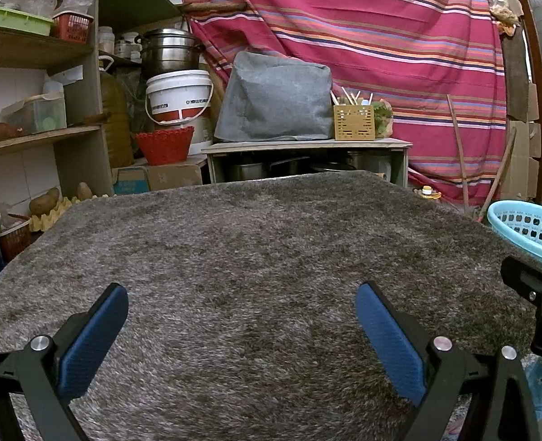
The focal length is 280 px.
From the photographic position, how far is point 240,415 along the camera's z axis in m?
0.130

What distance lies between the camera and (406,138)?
128.7cm

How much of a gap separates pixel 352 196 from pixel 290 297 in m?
0.313

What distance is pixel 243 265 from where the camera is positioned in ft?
0.977

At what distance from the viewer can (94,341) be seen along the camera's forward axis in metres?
0.069

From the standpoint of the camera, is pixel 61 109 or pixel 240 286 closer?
pixel 240 286

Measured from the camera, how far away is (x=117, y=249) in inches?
13.53

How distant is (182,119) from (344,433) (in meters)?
1.156

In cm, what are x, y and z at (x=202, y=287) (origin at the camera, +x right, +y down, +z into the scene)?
(-6.6, 6.6, 26.2)

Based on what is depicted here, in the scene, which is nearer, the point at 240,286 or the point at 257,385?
the point at 257,385

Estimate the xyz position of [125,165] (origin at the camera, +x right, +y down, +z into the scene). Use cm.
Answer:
(-57.5, -21.6, 98.5)

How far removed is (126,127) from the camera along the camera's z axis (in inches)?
39.14

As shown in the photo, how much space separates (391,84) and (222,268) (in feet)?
4.326

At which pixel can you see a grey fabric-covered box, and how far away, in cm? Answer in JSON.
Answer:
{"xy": [276, 100], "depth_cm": 96.8}

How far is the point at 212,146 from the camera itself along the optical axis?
3.553 ft

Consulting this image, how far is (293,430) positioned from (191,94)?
3.829 feet

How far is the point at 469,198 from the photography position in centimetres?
135.4

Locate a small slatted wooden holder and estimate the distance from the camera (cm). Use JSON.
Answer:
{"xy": [353, 122], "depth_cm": 92.7}

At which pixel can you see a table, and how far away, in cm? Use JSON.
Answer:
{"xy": [240, 245], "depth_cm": 34.7}

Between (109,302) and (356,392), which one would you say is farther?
(356,392)

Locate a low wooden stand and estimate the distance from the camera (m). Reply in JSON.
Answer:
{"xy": [308, 145], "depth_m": 0.931}
